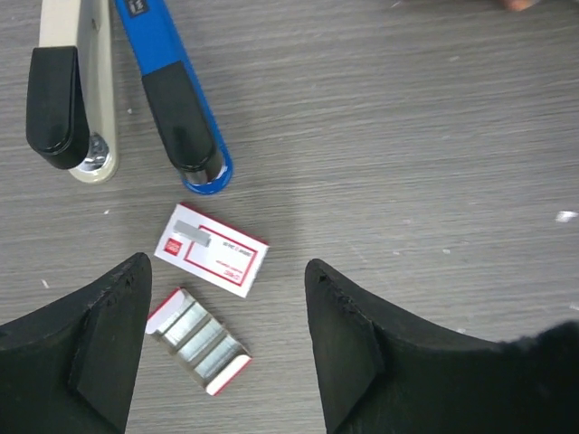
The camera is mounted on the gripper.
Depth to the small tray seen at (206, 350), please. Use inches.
10.8 in
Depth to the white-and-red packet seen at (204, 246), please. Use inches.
10.3 in
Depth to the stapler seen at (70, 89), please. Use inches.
8.3 in
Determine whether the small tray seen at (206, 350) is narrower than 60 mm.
Yes
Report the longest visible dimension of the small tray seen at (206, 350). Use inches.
2.8 in
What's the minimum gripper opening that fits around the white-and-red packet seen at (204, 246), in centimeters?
3.9 cm
